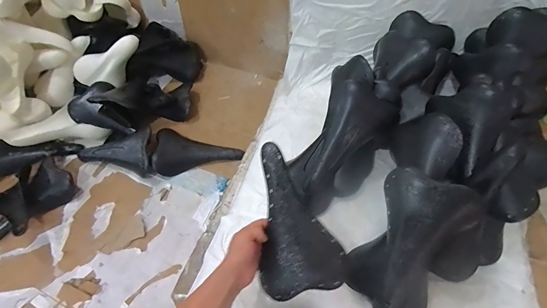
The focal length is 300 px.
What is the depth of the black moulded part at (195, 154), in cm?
85.5
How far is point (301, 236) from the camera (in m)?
0.497
